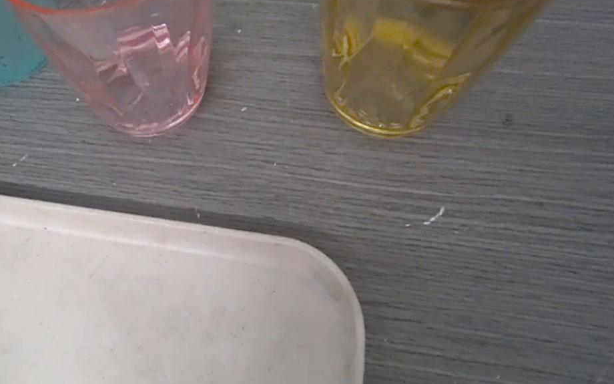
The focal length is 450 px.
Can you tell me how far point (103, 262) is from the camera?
0.629 ft

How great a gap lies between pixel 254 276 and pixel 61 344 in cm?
8.8

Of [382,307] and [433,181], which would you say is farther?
[433,181]

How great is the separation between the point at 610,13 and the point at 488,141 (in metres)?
0.10

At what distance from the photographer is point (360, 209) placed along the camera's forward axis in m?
0.21

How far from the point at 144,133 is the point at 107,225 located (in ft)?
0.15

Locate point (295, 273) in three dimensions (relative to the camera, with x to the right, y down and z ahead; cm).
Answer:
(-0.6, 3.3, 19.6)

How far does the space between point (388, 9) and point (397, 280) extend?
0.10m

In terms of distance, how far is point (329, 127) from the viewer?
228 millimetres

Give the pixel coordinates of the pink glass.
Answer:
[117,17]

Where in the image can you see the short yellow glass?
(421,17)

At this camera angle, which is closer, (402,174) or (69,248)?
(69,248)

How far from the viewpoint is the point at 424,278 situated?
0.20 metres

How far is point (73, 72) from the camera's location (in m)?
0.16

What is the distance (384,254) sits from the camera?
20.5cm

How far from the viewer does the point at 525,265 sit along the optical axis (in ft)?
0.68

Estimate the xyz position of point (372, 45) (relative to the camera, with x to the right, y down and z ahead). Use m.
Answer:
(0.021, -0.048, 0.167)

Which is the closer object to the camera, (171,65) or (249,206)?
(171,65)

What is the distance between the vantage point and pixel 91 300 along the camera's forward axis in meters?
0.18
